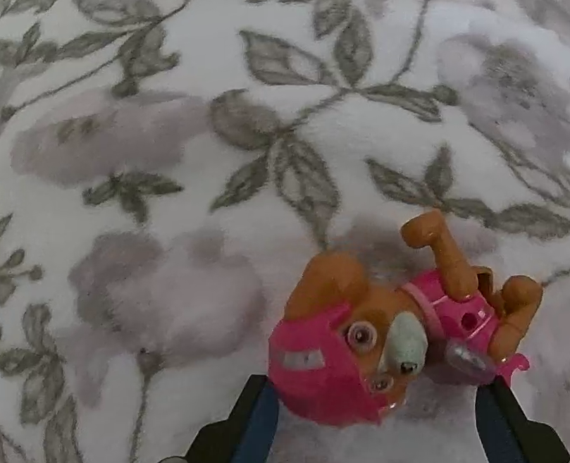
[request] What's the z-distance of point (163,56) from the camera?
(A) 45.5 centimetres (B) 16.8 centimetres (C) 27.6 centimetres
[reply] (B) 16.8 centimetres
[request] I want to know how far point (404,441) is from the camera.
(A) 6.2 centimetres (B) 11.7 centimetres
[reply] (B) 11.7 centimetres
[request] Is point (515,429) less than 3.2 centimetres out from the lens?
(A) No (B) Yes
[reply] (A) No
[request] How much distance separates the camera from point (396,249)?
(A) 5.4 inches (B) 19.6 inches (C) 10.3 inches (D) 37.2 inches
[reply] (A) 5.4 inches
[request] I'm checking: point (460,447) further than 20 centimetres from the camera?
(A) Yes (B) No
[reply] (B) No
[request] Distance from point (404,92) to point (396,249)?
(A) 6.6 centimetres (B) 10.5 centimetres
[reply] (A) 6.6 centimetres
